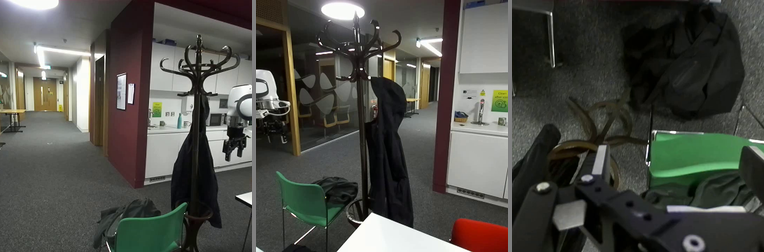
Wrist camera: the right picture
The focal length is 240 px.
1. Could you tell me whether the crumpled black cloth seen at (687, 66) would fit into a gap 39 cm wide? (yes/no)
no
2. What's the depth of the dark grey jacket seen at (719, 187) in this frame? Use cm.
100.4
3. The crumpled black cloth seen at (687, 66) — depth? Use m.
1.056
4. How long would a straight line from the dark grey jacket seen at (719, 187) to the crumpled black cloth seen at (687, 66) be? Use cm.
53.7
